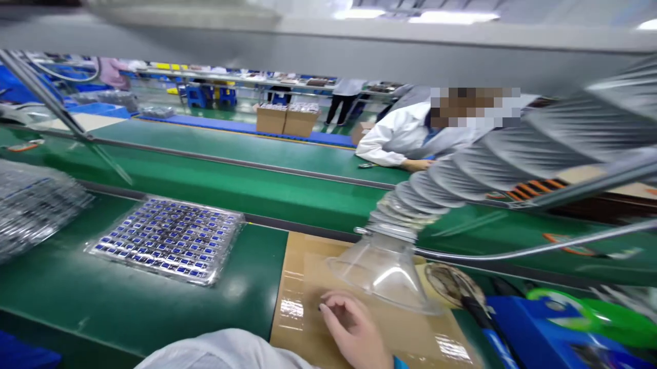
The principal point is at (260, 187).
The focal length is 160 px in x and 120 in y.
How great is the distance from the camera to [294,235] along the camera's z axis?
466 millimetres

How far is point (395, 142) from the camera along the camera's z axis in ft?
2.76

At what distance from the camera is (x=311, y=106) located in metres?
2.33

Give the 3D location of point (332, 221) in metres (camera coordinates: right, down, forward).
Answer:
(0.229, 0.144, 0.519)

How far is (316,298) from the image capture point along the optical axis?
0.37 meters

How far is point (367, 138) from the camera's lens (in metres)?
0.86

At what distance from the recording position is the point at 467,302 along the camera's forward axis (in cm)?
31.6

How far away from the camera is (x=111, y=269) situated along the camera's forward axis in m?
0.37

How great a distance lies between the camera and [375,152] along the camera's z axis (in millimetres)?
866

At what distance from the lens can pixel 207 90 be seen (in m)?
4.53
